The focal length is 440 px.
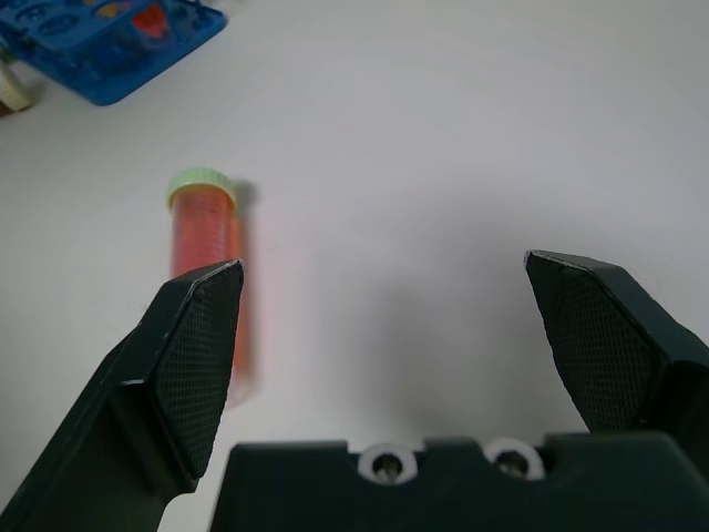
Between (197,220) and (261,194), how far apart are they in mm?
44

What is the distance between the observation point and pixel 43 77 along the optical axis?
1.104 feet

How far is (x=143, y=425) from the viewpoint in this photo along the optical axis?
6.2 cm

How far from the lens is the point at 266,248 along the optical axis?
21.1 centimetres

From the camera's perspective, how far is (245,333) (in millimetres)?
187

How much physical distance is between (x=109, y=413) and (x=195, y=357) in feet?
0.055

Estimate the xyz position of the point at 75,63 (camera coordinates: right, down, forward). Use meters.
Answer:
(-0.187, -0.138, 0.295)

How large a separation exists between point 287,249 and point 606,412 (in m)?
0.158

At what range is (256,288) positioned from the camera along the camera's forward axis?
7.85 inches

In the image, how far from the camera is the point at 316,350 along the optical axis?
0.583 ft

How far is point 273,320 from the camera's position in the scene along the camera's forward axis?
0.188m

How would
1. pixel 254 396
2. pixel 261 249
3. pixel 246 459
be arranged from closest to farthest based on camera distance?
pixel 246 459, pixel 254 396, pixel 261 249

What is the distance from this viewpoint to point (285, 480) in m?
0.051

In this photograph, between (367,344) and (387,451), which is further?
(367,344)

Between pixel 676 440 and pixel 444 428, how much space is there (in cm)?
9.4

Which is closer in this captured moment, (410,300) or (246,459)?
(246,459)

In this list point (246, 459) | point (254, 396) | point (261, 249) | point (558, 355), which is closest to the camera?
point (246, 459)

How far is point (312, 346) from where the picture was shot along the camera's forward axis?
0.588 feet

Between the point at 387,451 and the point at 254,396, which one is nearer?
the point at 387,451

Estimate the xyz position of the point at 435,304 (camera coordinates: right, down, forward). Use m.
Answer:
(0.035, 0.016, 0.179)

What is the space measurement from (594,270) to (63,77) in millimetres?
357

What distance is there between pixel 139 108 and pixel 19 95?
0.297ft

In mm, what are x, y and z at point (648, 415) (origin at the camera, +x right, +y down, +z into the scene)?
(44, 22, 63)
